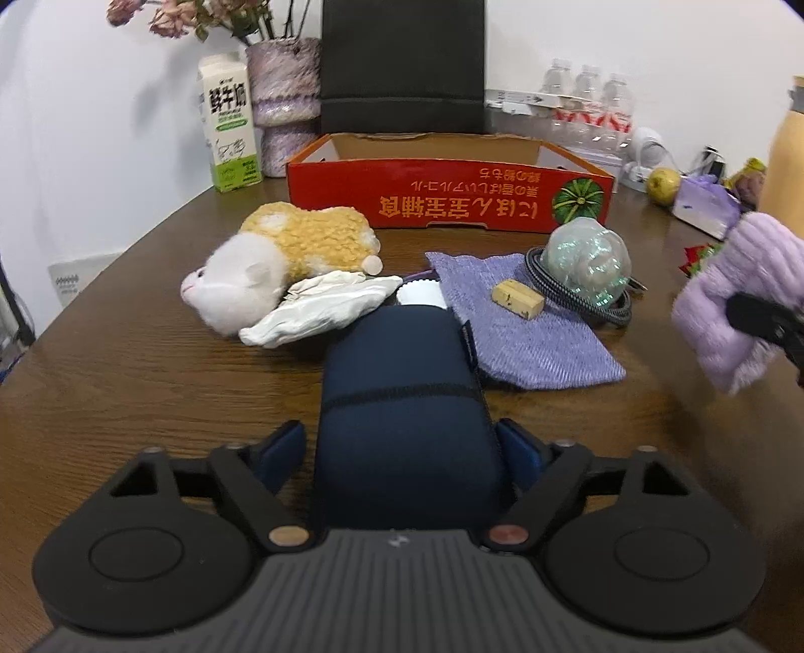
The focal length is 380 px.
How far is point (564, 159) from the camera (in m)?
0.420
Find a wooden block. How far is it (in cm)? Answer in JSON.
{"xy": [517, 299], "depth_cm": 23.0}
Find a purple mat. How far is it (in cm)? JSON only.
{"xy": [526, 332], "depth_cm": 21.8}
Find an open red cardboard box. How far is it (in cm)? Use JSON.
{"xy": [447, 200], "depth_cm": 33.4}
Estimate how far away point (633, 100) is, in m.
0.526
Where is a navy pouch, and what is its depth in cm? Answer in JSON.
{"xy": [402, 382], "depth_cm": 15.1}
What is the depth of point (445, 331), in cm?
18.0
